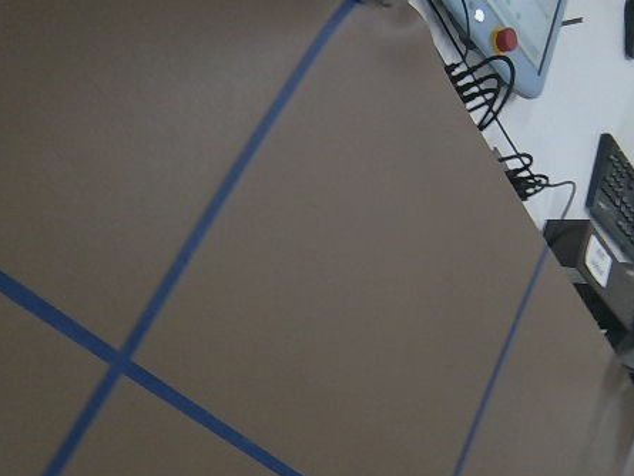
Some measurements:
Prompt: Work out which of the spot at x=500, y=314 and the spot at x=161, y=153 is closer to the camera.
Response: the spot at x=161, y=153

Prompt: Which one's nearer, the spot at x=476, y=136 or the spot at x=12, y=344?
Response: the spot at x=12, y=344

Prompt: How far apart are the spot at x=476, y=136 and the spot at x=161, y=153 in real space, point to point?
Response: 32.7 centimetres

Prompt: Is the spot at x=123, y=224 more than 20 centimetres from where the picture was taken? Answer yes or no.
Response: yes

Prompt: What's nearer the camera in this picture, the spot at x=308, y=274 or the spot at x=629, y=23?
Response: the spot at x=308, y=274

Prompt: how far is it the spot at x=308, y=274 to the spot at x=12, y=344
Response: 21.4 centimetres

